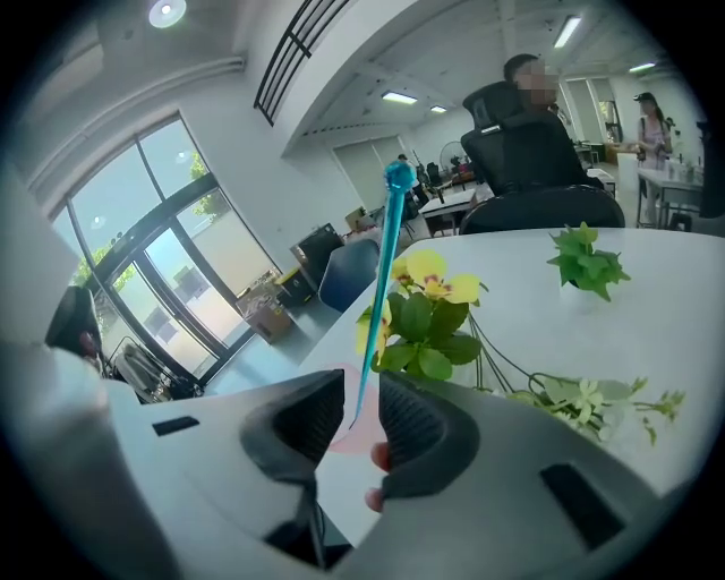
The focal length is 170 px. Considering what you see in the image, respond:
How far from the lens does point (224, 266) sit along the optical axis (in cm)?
235.2

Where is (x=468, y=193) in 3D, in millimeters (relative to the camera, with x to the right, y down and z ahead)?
(1133, -1018, 1544)

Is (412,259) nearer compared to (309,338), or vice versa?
(412,259)

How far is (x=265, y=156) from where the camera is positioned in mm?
2307

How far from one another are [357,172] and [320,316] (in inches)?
132.26

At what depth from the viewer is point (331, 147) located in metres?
3.044

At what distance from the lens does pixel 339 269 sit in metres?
0.730

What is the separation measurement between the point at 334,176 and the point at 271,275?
236.8cm

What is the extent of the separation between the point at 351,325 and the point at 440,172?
230.56 inches

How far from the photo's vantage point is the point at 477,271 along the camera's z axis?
0.291 m

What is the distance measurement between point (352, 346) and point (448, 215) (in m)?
1.980

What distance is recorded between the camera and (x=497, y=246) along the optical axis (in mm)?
309

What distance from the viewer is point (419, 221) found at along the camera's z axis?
12.030 feet

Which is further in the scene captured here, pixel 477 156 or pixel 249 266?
pixel 249 266

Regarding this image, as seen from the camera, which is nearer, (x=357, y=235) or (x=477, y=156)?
(x=477, y=156)

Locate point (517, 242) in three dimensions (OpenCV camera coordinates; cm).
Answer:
(32.0, -9.3, 28.0)

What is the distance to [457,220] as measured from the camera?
173.8 centimetres
